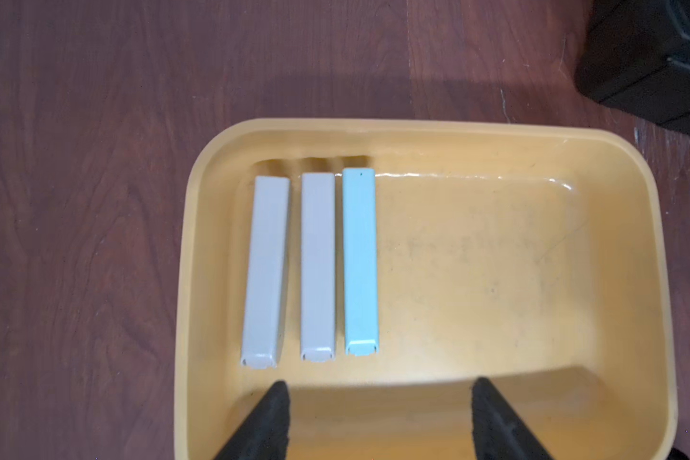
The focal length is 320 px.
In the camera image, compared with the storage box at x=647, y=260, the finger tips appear lower.
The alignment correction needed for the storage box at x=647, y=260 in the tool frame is 21.0 cm to the right and 6.7 cm down.
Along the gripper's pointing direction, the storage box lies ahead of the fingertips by 14.8 cm.
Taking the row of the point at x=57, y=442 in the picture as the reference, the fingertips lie above it.
